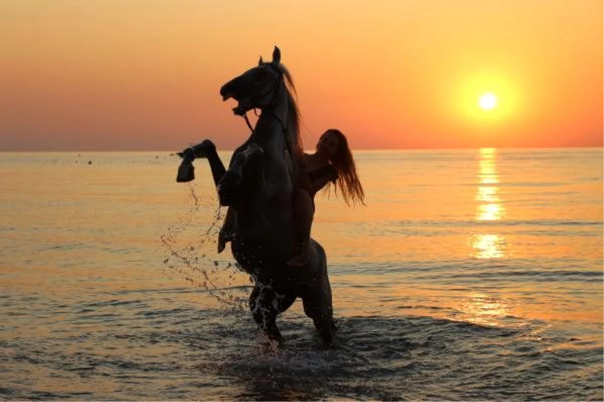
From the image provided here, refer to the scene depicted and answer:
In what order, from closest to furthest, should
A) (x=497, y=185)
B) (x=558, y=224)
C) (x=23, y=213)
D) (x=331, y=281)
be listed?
(x=331, y=281)
(x=558, y=224)
(x=23, y=213)
(x=497, y=185)

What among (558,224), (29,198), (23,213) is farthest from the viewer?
(29,198)

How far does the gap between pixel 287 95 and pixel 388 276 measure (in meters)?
9.10

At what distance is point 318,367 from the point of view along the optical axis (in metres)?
10.4

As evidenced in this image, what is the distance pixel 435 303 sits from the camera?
14.6 m

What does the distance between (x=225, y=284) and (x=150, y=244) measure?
25.0 feet

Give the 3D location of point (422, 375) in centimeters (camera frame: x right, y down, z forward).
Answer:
(142, 205, 994)

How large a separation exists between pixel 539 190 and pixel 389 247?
3393 centimetres

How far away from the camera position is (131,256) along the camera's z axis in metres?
21.4

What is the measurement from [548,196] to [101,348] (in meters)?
39.2

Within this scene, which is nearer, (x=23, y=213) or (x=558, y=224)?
(x=558, y=224)

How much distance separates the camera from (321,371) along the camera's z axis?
1017cm

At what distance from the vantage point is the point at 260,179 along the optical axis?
8.80m

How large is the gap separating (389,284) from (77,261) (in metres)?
7.98

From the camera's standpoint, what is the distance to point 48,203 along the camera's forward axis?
42.9 meters

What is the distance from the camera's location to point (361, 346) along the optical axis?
1152 centimetres

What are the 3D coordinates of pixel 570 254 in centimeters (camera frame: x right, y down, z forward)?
(664, 133, 2089)

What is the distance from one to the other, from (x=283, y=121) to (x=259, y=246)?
1.39m

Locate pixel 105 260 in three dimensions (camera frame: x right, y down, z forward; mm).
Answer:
(-4802, 1445, 20594)

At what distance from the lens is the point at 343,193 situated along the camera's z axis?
34.5 ft

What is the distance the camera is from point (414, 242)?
24.4m

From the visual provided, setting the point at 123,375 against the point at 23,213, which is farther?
the point at 23,213

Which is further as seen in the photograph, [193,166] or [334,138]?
[334,138]
